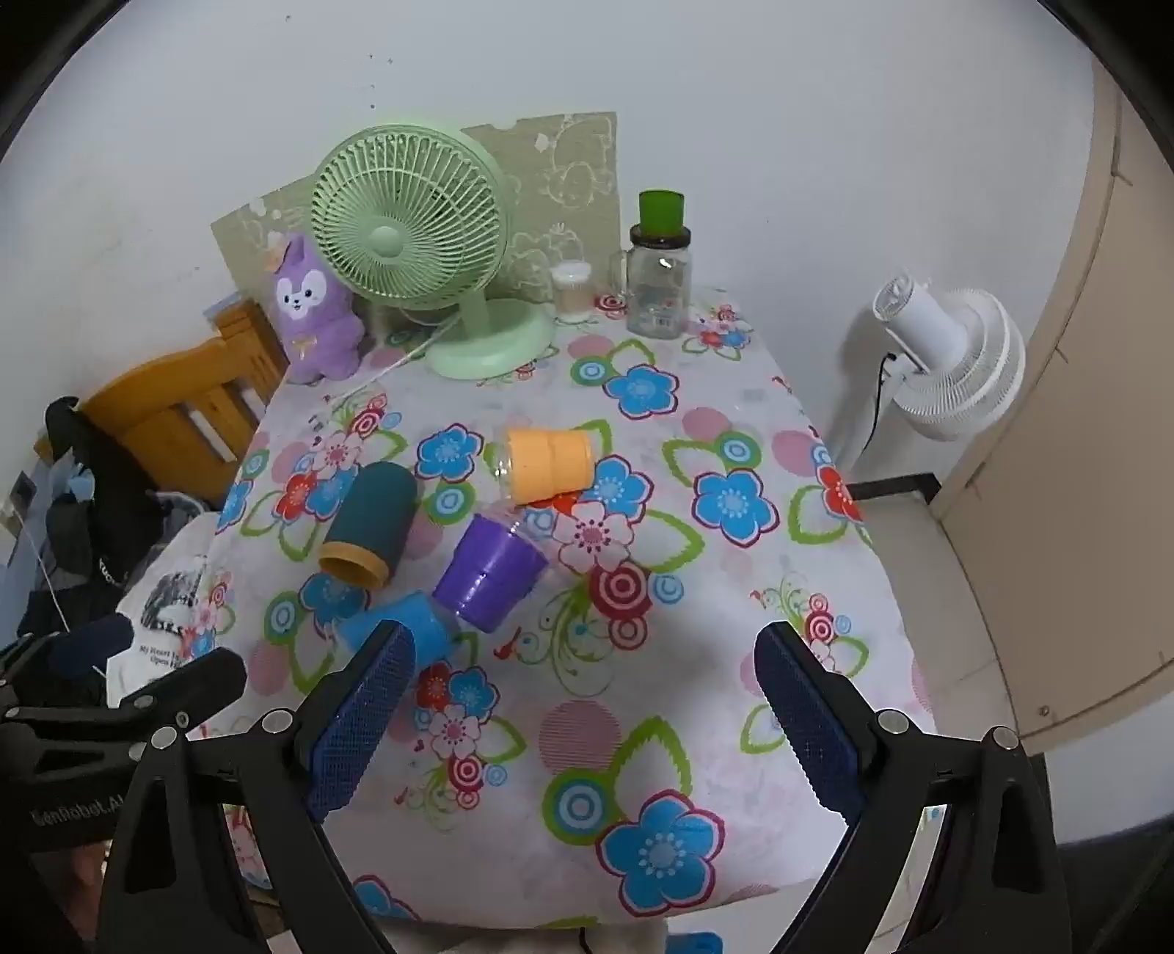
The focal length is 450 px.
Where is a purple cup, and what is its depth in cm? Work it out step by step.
Pixel: (495, 568)
Opposite edges: (461, 617), (516, 532)
Apparent size = √((516 - 461)² + (617 - 532)²) = 101 px
True size ≈ 7.3 cm
Distance from the camera = focal length × true size / apparent size = 450 × 7.3 / 101 = 32.5 cm
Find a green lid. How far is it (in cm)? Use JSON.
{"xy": [662, 210], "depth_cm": 42.0}
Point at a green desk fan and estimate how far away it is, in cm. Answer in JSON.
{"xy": [409, 213], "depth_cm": 31.4}
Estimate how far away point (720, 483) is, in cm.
40.9
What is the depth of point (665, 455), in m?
0.434
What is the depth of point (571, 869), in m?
0.230
